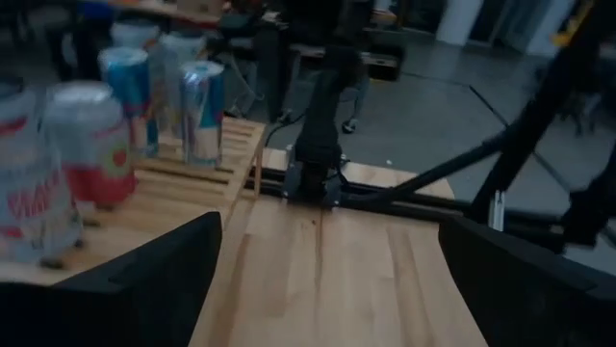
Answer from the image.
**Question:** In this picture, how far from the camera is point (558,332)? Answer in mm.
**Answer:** approximately 64 millimeters

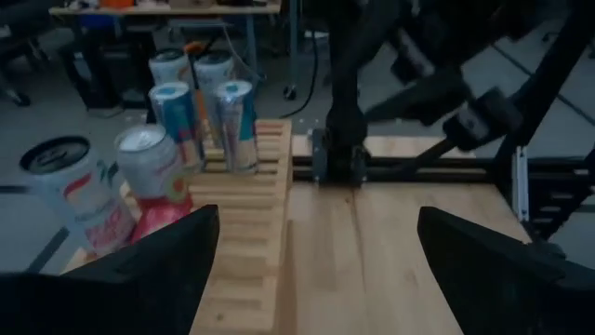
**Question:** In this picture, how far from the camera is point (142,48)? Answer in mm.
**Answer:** approximately 2628 millimeters

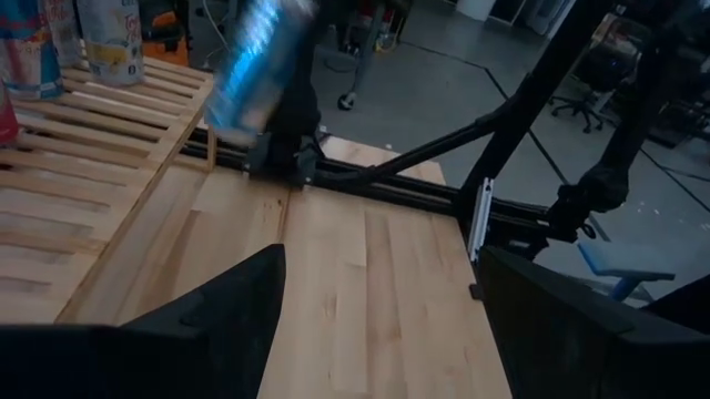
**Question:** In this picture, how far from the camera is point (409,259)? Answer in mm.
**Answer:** approximately 603 millimeters

